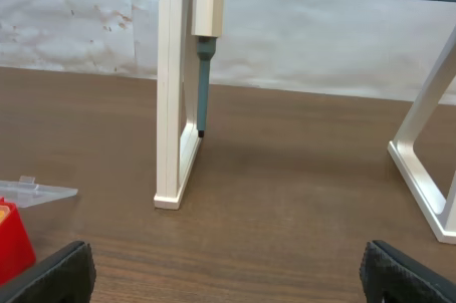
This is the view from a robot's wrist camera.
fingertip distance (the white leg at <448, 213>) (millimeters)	293
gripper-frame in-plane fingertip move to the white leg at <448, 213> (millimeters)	203 to the right / 127 down
